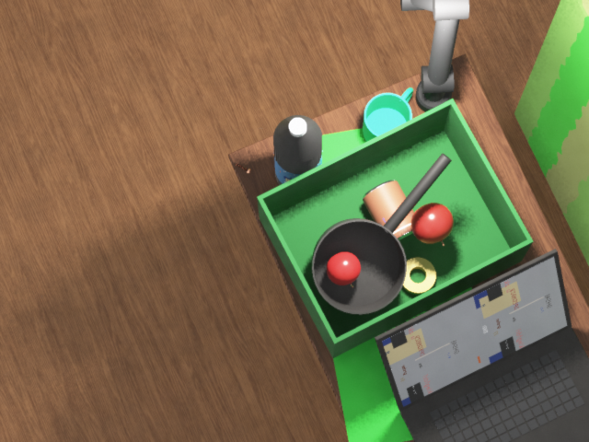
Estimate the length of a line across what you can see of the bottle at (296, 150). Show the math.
Real span: about 8.3 cm
Opposite edges: (274, 150), (321, 150)
Span in the image = 321 - 274 = 47 px
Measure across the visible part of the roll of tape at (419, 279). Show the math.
Real span: about 7.0 cm
Opposite edges: (417, 294), (423, 258)
Span in the image = sqrt((423 - 417)^2 + (294 - 258)^2) = 36 px
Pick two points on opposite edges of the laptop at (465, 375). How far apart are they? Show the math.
Real span: about 36.5 cm
Opposite edges: (394, 396), (580, 342)
Span in the image = sqrt((580 - 394)^2 + (396 - 342)^2) = 194 px
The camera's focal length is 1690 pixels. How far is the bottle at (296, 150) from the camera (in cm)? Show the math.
Depth = focal length * real span / span in the image = 1690 * 8.3 / 47 = 298.4 cm
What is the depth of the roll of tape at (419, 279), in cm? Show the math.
Depth = focal length * real span / span in the image = 1690 * 7.0 / 36 = 328.6 cm
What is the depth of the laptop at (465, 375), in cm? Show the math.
Depth = focal length * real span / span in the image = 1690 * 36.5 / 194 = 318.0 cm
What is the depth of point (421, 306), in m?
3.070
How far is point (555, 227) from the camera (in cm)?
390.8
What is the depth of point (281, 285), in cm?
388.0
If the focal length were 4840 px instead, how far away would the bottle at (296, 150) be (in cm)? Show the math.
Depth = focal length * real span / span in the image = 4840 * 8.3 / 47 = 854.7 cm
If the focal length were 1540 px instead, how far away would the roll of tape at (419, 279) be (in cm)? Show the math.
Depth = focal length * real span / span in the image = 1540 * 7.0 / 36 = 299.4 cm
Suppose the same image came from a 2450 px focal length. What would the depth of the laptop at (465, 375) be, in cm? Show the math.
Depth = focal length * real span / span in the image = 2450 * 36.5 / 194 = 461.0 cm
